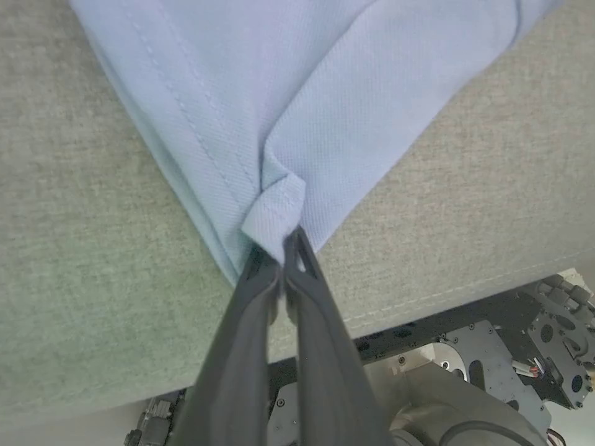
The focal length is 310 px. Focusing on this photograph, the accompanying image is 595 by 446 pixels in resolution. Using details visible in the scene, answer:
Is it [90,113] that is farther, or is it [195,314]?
[195,314]

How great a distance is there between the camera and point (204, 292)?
0.105 meters

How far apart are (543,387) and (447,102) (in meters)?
0.516

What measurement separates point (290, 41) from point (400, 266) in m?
0.095

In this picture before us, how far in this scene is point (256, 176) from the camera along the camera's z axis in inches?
3.74

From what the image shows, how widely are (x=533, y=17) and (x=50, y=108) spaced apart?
0.565 feet

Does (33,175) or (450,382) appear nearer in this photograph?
(33,175)

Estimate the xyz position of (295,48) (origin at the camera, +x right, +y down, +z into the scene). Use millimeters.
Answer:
(-1, -55, 92)

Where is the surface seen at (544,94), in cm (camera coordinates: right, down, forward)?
(10.4, -5.4, 12.9)

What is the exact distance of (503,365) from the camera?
0.409 m

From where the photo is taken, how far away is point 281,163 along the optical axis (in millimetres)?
96

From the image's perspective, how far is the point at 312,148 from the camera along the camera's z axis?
0.328ft

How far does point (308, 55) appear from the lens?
0.309 feet

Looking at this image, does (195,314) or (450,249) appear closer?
(195,314)

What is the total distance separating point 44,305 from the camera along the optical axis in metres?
0.087

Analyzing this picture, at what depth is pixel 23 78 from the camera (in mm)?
73

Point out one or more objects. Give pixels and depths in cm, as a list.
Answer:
- garment [273,214]: 9.0 cm

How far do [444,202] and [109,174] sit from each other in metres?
0.122
